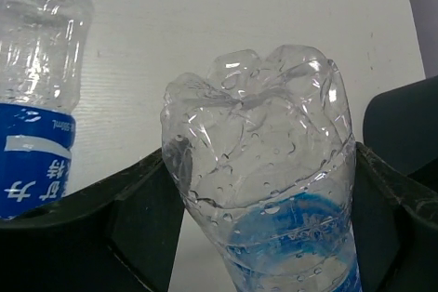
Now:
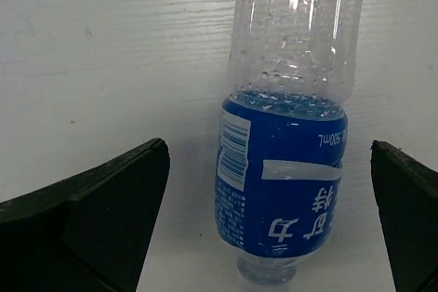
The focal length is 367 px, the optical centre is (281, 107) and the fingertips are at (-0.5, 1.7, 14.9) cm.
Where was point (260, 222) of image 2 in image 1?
[1, 186]
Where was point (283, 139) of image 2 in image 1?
[24, 121]
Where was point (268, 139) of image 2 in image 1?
[11, 121]
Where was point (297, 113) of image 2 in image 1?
[35, 106]
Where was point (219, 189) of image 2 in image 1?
out of view
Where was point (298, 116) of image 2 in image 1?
[36, 107]
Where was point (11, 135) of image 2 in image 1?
out of view
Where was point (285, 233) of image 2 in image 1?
[23, 194]
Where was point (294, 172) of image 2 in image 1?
[32, 146]
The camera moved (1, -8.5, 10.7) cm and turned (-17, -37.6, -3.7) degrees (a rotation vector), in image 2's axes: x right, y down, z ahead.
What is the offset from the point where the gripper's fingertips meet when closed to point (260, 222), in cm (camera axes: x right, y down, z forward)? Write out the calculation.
Same point in image 1: (1, 186)
Lens distortion: small
Without the rotation = (1, 186) rotated by (17, 37.6, 3.7) degrees = (285, 60)
Shift in y = 60 - 222 = -162 px
Pixels from centre = 60 - 107 = -47 px
Depth = (focal length * move down - pixels from centre * move ahead) / shift = (367 * (-8.5) - (-47) * 10.7) / (-162) = (-3119.5 - (-502.9)) / (-162) = -2616.6 / (-162) = 16.2 cm
Right of the camera = (x - centre x) * depth / focal length = (260 - 281) * 16.2 / 367 = -0.9 cm
Down from the camera = (y - centre y) * depth / focal length = (222 - 107) * 16.2 / 367 = 5.1 cm
Offset = (right, down, depth) - fingertips = (-0.9, 5.1, 16.2) - (-0.5, 1.7, 14.9) = (-0.4, 3.4, 1.3) cm
Between the fingers? no
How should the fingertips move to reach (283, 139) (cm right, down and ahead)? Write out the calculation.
Same point in image 1: (24, 121)
Lens distortion: small
Without the rotation = (24, 121) rotated by (17, 37.6, 3.7) degrees = (299, 7)
Shift in y = 7 - 139 = -132 px
Pixels from centre = 7 - 107 = -100 px
Depth = (focal length * move down - pixels from centre * move ahead) / shift = (367 * (-8.5) - (-100) * 10.7) / (-132) = (-3119.5 - (-1070)) / (-132) = -2049.5 / (-132) = 15.5 cm
Right of the camera = (x - centre x) * depth / focal length = (283 - 281) * 15.5 / 367 = 0.1 cm
Down from the camera = (y - centre y) * depth / focal length = (139 - 107) * 15.5 / 367 = 1.4 cm
Offset = (right, down, depth) - fingertips = (0.1, 1.4, 15.5) - (-0.5, 1.7, 14.9) = (0.6, -0.3, 0.6) cm
Between the fingers? maybe
